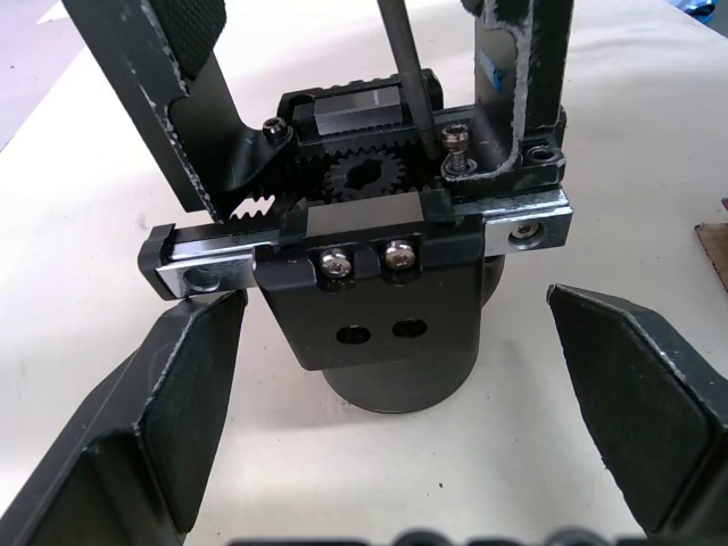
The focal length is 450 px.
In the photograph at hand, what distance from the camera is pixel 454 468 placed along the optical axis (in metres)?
0.107

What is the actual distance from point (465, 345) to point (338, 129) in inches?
2.06

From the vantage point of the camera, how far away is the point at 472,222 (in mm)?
69

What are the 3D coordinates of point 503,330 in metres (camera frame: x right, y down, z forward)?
(0.040, 0.017, 0.128)

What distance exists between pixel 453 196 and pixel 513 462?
0.068 meters

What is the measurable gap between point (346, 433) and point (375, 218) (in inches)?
2.70

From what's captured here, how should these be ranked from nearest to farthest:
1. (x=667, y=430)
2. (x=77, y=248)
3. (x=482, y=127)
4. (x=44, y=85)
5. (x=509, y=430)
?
1. (x=667, y=430)
2. (x=482, y=127)
3. (x=509, y=430)
4. (x=77, y=248)
5. (x=44, y=85)

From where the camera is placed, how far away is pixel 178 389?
70mm

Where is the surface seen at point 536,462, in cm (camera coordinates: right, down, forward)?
(4.1, 4.5, 10.4)

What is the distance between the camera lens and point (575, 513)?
0.314 ft

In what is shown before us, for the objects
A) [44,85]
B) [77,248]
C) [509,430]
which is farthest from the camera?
[44,85]

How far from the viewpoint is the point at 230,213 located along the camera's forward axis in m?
0.083

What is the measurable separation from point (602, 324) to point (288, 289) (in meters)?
0.055

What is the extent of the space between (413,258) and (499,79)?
0.104 feet

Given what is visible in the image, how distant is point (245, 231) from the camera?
0.082m

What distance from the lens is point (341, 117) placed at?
95mm

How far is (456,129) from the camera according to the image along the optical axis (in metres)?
0.083

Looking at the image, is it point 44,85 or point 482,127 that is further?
point 44,85

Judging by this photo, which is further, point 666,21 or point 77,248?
point 666,21

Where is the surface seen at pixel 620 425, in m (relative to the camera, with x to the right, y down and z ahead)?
(0.043, 0.026, 0.073)

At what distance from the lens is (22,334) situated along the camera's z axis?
16.3 cm

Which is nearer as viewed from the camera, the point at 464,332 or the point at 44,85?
the point at 464,332
